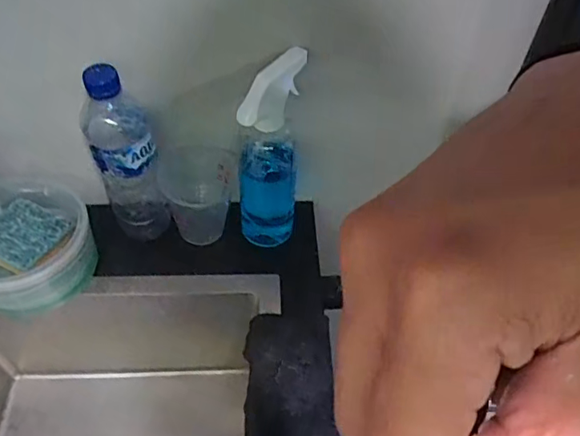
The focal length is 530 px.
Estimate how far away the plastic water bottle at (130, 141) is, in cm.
56.2
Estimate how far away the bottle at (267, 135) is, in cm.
57.5
